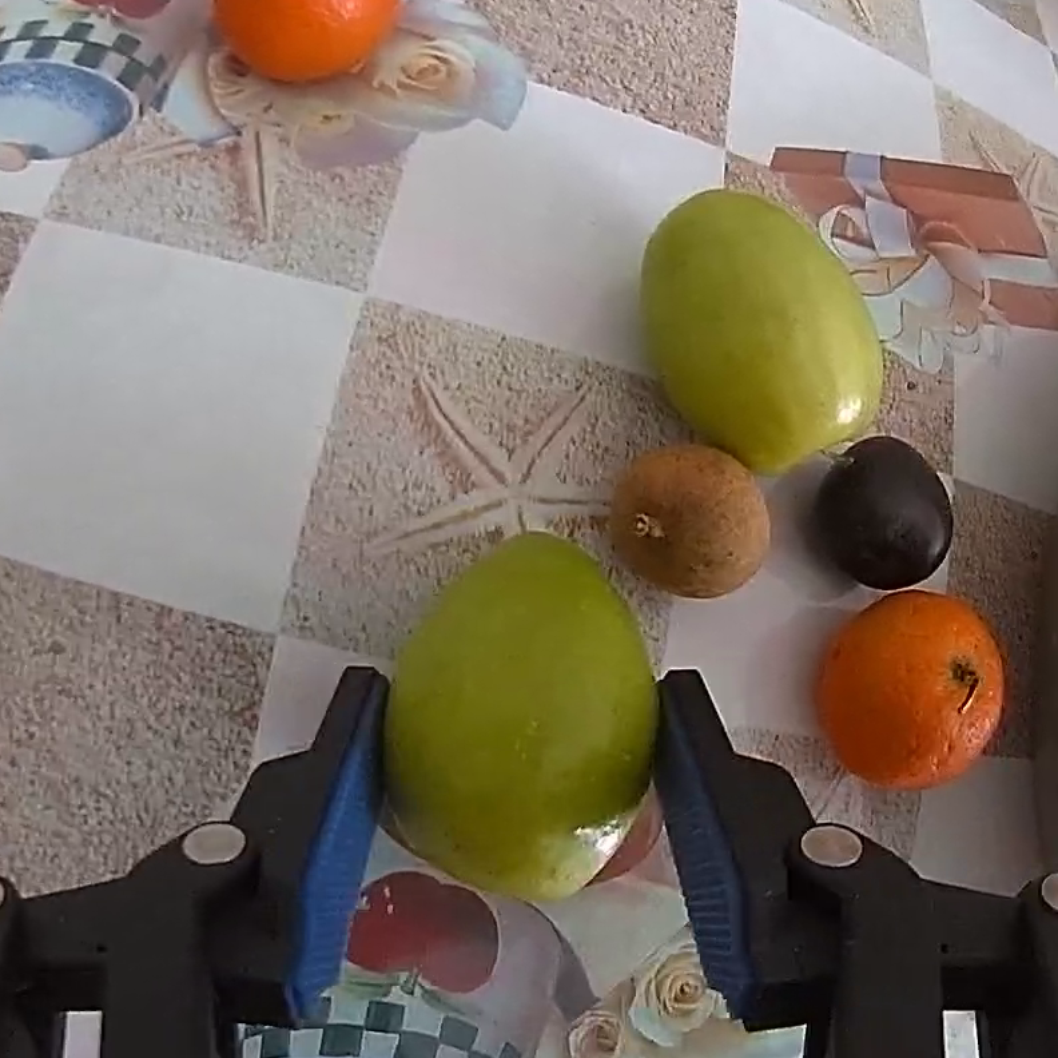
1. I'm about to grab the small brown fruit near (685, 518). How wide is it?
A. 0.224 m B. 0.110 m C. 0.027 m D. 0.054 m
C
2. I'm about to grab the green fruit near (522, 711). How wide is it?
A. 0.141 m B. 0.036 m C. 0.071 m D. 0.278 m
B
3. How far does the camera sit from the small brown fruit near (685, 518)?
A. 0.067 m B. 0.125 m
B
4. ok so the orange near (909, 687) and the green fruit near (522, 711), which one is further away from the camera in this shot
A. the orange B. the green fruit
A
